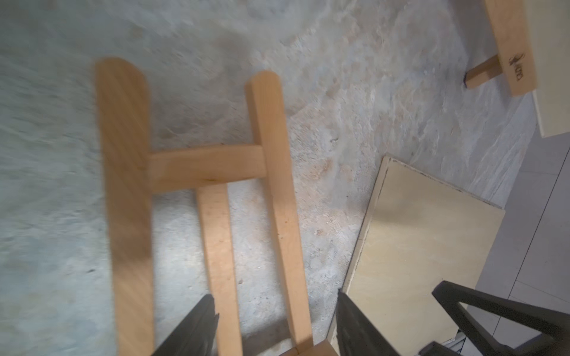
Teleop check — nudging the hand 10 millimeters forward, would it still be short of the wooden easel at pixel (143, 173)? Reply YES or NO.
YES
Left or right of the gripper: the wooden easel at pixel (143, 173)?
Left
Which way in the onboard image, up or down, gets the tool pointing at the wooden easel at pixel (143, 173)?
Up
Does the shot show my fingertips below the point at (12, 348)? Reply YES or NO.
NO
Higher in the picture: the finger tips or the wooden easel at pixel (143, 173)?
The wooden easel at pixel (143, 173)
